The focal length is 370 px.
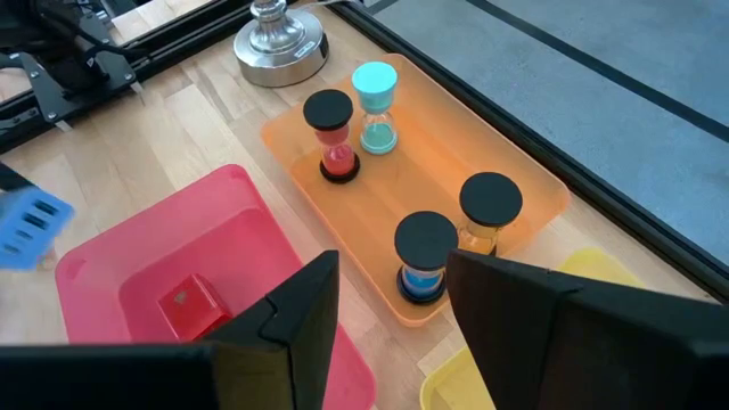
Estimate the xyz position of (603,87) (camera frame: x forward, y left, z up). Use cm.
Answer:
(153.9, -100.6, 49.1)

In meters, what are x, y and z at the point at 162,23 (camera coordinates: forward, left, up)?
(0.607, 0.333, 0.300)

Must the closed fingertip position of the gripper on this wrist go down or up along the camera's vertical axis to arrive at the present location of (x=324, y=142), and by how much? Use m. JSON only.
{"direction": "up", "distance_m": 0.079}

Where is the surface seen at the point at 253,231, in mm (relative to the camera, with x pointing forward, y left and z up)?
(400, 119, -30)

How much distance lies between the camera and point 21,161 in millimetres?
485

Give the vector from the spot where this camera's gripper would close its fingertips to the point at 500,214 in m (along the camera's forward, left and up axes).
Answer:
(0.168, -0.092, 0.011)

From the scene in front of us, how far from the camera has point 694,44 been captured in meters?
1.616

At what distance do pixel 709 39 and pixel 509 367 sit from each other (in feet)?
7.500

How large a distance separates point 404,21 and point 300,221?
1800 millimetres

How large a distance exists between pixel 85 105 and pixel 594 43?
1952 millimetres

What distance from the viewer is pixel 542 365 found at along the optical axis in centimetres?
6.0

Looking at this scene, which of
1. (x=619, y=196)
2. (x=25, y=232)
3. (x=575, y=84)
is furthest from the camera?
(x=575, y=84)

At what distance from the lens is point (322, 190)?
42.0 centimetres

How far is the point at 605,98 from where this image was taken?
4.952 feet

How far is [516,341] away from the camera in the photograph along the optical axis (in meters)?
0.068

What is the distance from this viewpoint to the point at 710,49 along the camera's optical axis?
1.597 metres

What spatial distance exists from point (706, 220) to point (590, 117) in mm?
524

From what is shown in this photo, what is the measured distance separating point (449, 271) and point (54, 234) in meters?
0.255

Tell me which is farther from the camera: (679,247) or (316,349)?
(679,247)

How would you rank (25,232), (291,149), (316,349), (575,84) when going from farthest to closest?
(575,84), (291,149), (25,232), (316,349)

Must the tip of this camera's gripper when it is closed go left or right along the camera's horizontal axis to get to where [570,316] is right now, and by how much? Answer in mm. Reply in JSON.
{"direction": "right", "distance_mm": 21}

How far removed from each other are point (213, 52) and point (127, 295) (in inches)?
14.73

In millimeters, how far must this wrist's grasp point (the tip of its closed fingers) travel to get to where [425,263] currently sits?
161

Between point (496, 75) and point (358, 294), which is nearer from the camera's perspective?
point (358, 294)

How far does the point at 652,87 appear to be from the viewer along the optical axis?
151.7 cm

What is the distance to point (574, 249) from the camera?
1.183 ft
